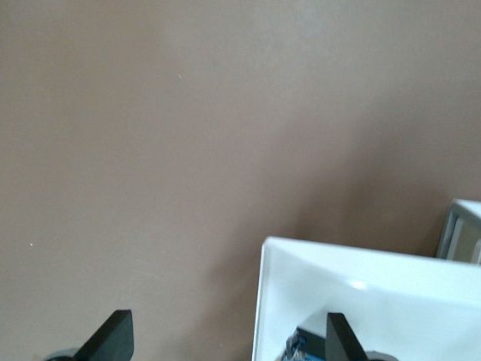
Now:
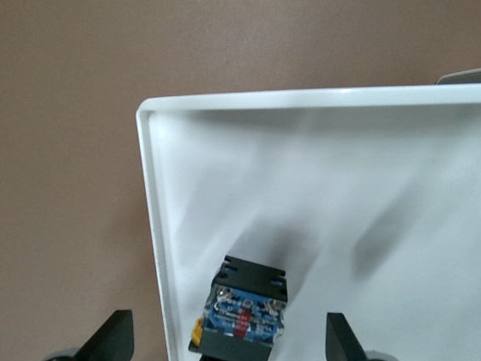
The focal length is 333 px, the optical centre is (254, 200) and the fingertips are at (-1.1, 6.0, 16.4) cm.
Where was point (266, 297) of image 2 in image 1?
[324, 360]
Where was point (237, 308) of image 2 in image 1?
out of view
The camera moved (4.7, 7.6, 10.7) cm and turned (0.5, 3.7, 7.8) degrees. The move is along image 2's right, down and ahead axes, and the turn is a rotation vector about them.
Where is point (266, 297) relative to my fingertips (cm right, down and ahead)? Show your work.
Same point in image 1: (324, 360)
Lens distortion: small
With the camera's turn undone = (324, 360) rotated by (-0.5, -3.7, -7.8) degrees = (323, 352)
Shift in x = 323 − 266 = 57 px
Pixels from centre = 323 − 254 = 69 px
Depth = (focal length × move right − pixels from centre × move ahead) ÷ shift = (333 × 4.7 − 69 × 10.7) ÷ 57 = (1565.1 − 738.3) ÷ 57 = 826.8 ÷ 57 = 14.5 cm
Right of the camera = (x − centre x) × depth ÷ focal length = (266 − 254) × 14.5 ÷ 333 = 0.5 cm
Down from the camera = (y − centre y) × depth ÷ focal length = (297 − 200) × 14.5 ÷ 333 = 4.2 cm
From the fingertips = (right, down, depth) − fingertips = (0.5, 4.2, 14.5) − (-1.1, 6.0, 16.4) = (1.6, -1.8, -1.9) cm
Would the fingertips close on that exact spot? no
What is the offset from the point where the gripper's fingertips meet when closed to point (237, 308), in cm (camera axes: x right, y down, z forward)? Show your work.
Same point in image 1: out of view, so can't triangulate
Estimated depth ≈ 14.0 cm
Right of the camera = (x − centre x) × depth ÷ focal length = (237 − 254) × 14.0 ÷ 333 = -0.7 cm
Down from the camera = (y − centre y) × depth ÷ focal length = (308 − 200) × 14.0 ÷ 333 = 4.5 cm
From the fingertips = (right, down, depth) − fingertips = (-0.7, 4.5, 14.0) − (-1.1, 6.0, 16.4) = (0.4, -1.5, -2.4) cm
Would the fingertips close on that exact spot? maybe
